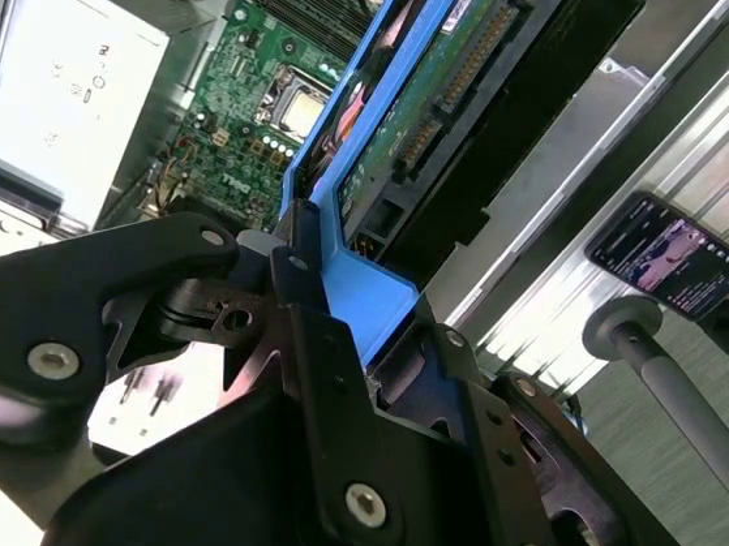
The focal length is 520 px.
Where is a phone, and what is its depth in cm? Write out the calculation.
Pixel: (652, 246)
Endpoints: (643, 292), (691, 219)
Apparent span = √((691 − 643)² + (292 − 219)²) = 87 px
True span ≈ 8.1 cm
Depth = focal length × true span ÷ apparent span = 520 × 8.1 ÷ 87 = 48.4 cm
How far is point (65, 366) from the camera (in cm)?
6.8
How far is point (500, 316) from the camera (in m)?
0.339
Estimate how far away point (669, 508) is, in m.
1.979
